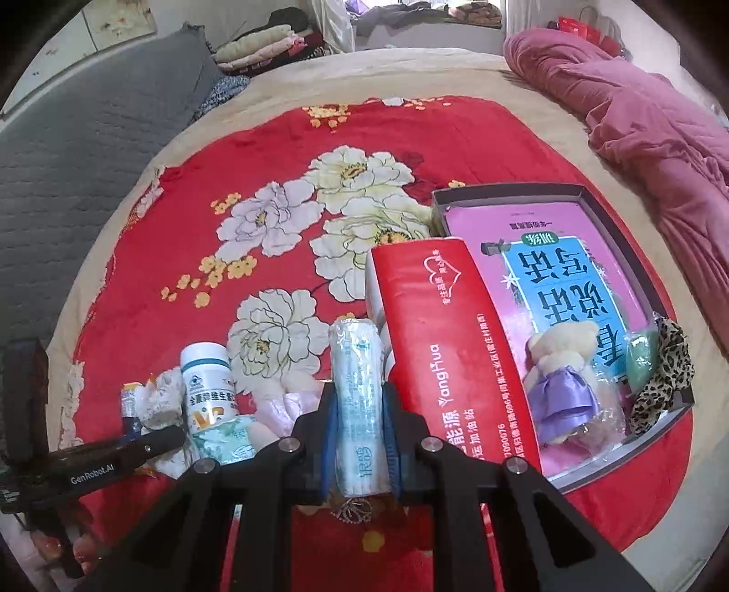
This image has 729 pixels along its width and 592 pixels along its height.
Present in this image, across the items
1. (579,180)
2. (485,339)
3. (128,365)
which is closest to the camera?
(485,339)

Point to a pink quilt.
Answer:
(638, 137)

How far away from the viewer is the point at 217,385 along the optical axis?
205mm

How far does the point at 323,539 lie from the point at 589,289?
329mm

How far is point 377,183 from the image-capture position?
33.8cm

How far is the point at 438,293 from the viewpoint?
15.4 centimetres

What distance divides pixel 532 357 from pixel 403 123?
44.4 centimetres

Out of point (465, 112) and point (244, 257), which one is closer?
point (244, 257)

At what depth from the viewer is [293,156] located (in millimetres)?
404

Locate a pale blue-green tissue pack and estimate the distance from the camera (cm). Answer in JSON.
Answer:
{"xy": [358, 392], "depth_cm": 11.1}

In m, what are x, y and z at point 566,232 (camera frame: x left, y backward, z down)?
(-0.242, -0.255, -0.102)

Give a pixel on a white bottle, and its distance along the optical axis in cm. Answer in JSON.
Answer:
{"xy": [205, 387], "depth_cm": 19.8}

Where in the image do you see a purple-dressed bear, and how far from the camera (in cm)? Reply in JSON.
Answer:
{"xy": [565, 374], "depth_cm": 14.7}

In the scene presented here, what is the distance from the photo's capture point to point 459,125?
39.0 centimetres

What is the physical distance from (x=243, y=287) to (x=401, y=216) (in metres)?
0.20

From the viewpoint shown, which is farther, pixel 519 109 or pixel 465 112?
pixel 519 109

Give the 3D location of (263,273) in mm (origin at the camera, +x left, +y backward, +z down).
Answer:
(108, -291, -49)

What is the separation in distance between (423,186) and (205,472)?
36.1 cm

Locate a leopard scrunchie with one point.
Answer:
[665,378]

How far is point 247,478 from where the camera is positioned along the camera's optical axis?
6.6 cm

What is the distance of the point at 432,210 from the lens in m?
0.28

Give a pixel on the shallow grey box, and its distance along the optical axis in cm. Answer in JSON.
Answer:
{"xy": [510, 191], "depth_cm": 27.3}

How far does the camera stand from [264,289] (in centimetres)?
27.9
